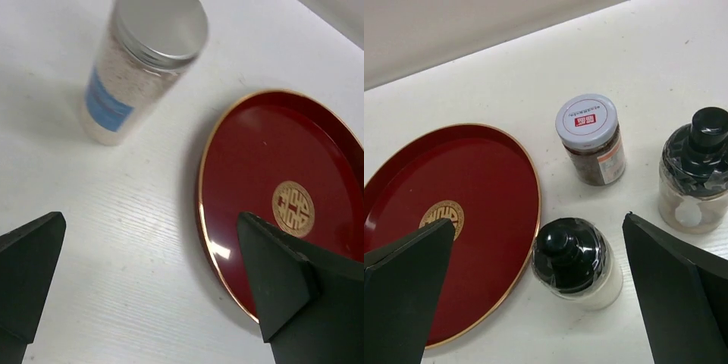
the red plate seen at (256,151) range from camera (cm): 37.5
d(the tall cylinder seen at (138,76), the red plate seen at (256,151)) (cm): 23.0
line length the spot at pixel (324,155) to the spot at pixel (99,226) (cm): 33.2
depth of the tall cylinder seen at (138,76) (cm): 18.0
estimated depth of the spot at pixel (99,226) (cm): 27.1
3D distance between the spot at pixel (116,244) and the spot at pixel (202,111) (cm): 18.4
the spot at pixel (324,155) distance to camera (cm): 43.3
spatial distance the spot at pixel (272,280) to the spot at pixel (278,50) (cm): 41.8
